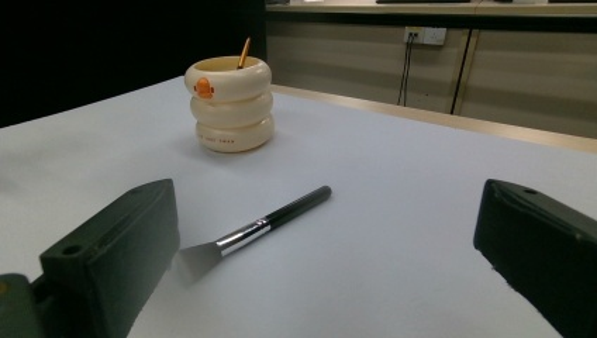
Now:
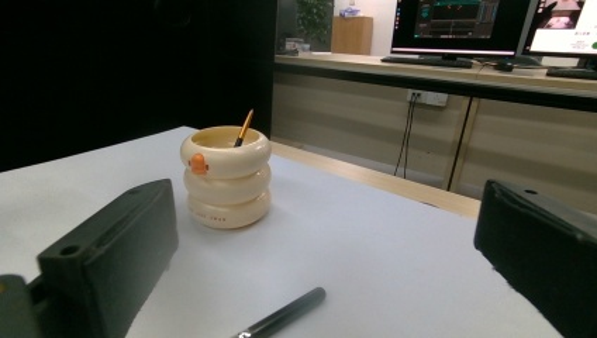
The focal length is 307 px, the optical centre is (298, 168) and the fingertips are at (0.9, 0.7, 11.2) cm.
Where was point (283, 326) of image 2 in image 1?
[292, 217]
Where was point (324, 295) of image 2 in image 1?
[330, 192]
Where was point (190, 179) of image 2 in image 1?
[197, 106]
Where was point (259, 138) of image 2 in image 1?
[259, 63]
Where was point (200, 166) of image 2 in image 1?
[206, 90]
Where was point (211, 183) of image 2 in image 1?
[217, 107]
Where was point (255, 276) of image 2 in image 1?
[265, 186]
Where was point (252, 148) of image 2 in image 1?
[253, 71]
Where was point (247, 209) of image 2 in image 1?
[252, 131]
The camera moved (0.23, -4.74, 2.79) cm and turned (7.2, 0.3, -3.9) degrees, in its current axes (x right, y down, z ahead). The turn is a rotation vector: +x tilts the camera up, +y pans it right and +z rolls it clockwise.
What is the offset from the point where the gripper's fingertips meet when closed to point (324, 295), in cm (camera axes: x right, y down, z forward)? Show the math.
Same point in image 1: (330, 192)
Lens distortion: small
Without the rotation = (330, 192) rotated by (-7.2, -0.3, 3.9) degrees = (326, 233)
Parallax in y = 233 - 295 = -62 px
Pixels from centre = 233 - 168 = 65 px
Depth = (focal length × move down - pixels from centre × move ahead) / parallax = (307 × (-4.74) - 65 × 2.79) / (-62) = (-1455.18 - 181.35) / (-62) = -1636.53 / (-62) = 26.4 cm
Right of the camera = (x - centre x) × depth / focal length = (324 - 298) × 26.4 / 307 = 2.2 cm
Down from the camera = (y - centre y) × depth / focal length = (295 - 168) × 26.4 / 307 = 10.9 cm
From the fingertips = (right, down, depth) - fingertips = (2.2, 10.9, 26.4) - (0.9, 0.7, 11.2) = (1.3, 10.2, 15.2) cm
If I closed now, would that point be between the fingertips? no
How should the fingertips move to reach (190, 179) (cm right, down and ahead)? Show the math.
Same point in image 1: (197, 106)
Lens distortion: small
Without the rotation = (197, 106) rotated by (-7.2, -0.3, 3.9) degrees = (200, 139)
Parallax in y = 139 - 179 = -40 px
Pixels from centre = 139 - 168 = -29 px
Depth = (focal length × move down - pixels from centre × move ahead) / parallax = (307 × (-4.74) - (-29) × 2.79) / (-40) = (-1455.18 - (-80.91)) / (-40) = -1374.27 / (-40) = 34.4 cm
Right of the camera = (x - centre x) × depth / focal length = (190 - 298) × 34.4 / 307 = -12.1 cm
Down from the camera = (y - centre y) × depth / focal length = (179 - 168) × 34.4 / 307 = 1.2 cm
From the fingertips = (right, down, depth) - fingertips = (-12.1, 1.2, 34.4) - (0.9, 0.7, 11.2) = (-13.0, 0.5, 23.2) cm
If I closed now, would that point be between the fingertips? no
